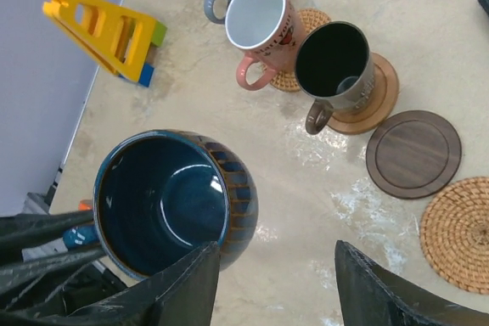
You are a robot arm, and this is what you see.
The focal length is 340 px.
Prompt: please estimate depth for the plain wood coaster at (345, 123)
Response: 14 inches

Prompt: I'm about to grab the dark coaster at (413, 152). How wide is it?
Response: 4 inches

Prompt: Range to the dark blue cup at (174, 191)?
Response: 8 inches

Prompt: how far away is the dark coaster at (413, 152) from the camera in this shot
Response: 13 inches

